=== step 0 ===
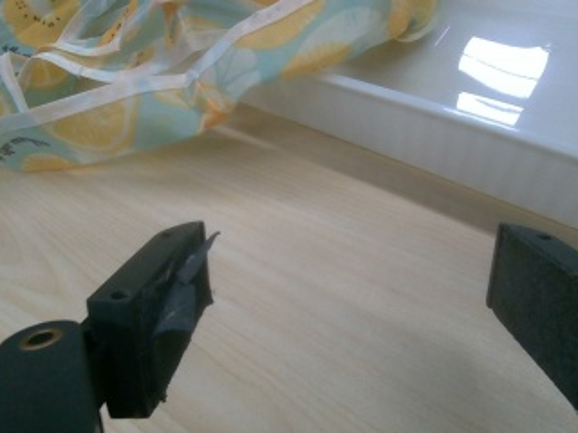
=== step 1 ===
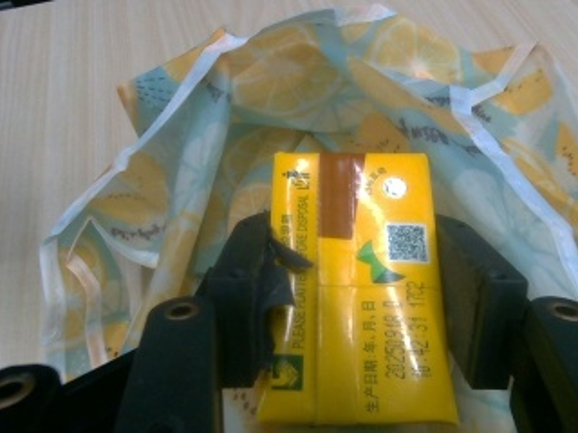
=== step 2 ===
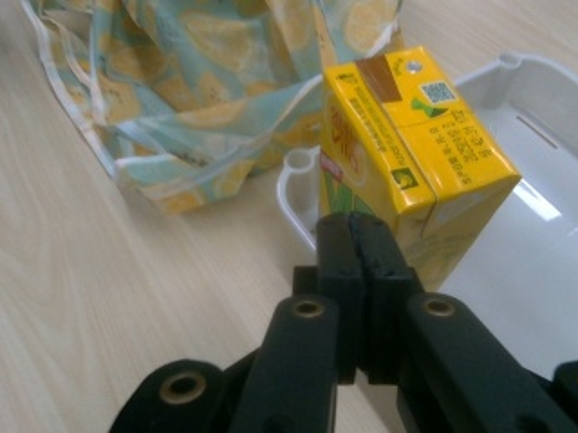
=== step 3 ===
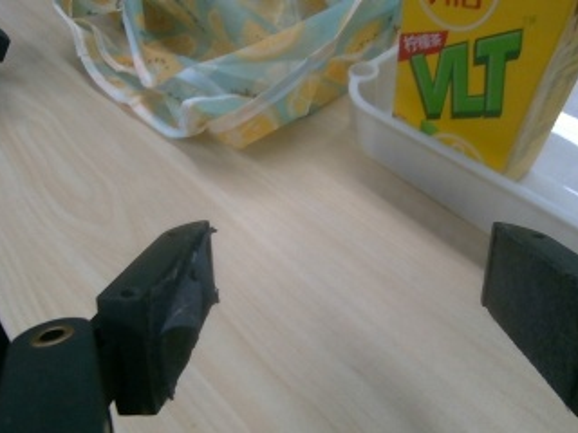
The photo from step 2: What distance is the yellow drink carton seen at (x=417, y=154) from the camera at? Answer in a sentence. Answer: In camera coordinates, the yellow drink carton seen at (x=417, y=154) has a depth of 4.5in.
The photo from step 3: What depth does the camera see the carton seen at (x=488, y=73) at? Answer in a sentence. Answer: Measured from the camera, the carton seen at (x=488, y=73) is 5.6in away.
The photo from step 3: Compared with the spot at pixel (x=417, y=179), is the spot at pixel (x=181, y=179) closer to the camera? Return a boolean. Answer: false
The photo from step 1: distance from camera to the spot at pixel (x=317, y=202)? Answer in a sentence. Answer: By my estimate, the spot at pixel (x=317, y=202) is 3.8in from the camera.
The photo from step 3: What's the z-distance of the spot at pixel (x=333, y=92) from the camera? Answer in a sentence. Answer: The estimated depth of the spot at pixel (x=333, y=92) from the camera is 9.5in.
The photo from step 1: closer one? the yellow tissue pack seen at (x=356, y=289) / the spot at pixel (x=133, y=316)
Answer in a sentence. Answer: Looking at the yellow tissue pack seen at (x=356, y=289) and the spot at pixel (x=133, y=316), the camera sits closer to the yellow tissue pack seen at (x=356, y=289).
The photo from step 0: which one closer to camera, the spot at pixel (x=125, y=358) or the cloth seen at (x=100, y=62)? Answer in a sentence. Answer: Comparing the spot at pixel (x=125, y=358) with the cloth seen at (x=100, y=62), the nearer to the camera is the spot at pixel (x=125, y=358).
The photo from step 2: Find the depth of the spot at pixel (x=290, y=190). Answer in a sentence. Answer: In camera coordinates, the spot at pixel (x=290, y=190) has a depth of 8.0in.
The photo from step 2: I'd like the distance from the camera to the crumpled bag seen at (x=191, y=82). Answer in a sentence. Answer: The crumpled bag seen at (x=191, y=82) is at a depth of 9.6in.
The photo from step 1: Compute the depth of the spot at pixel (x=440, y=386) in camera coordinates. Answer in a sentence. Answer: The z-distance from the camera to the spot at pixel (x=440, y=386) is 3.1in.
